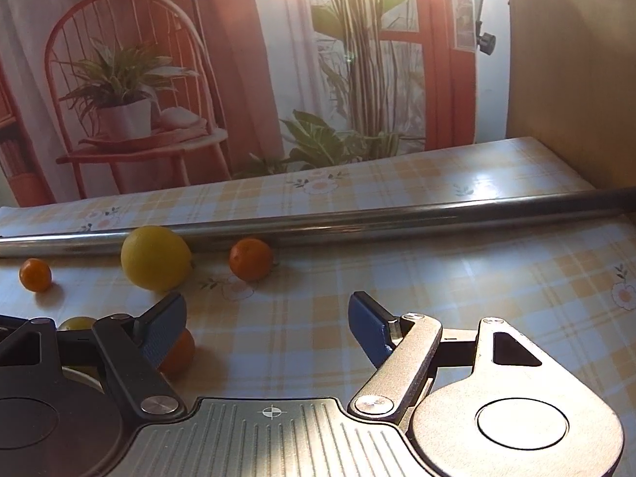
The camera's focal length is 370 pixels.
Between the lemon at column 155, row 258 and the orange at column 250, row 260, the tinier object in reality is the orange.
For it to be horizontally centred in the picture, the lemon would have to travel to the right.
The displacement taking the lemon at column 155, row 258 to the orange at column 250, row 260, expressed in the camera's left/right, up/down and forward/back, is 0.07 meters right, 0.00 meters down and 0.01 meters forward.
